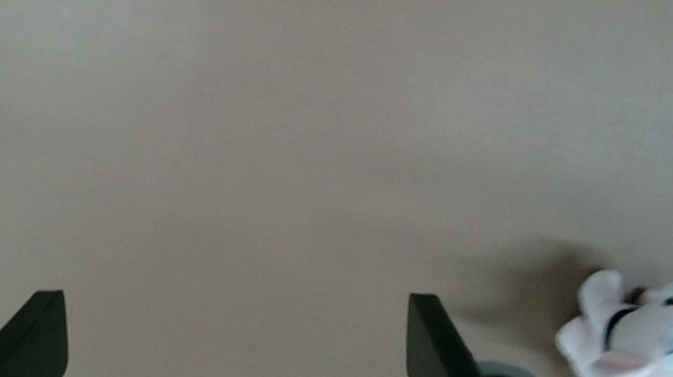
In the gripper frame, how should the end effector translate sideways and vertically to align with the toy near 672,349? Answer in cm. right: 31.6 and down: 14.6
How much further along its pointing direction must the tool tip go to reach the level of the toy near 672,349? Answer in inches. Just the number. 10.4
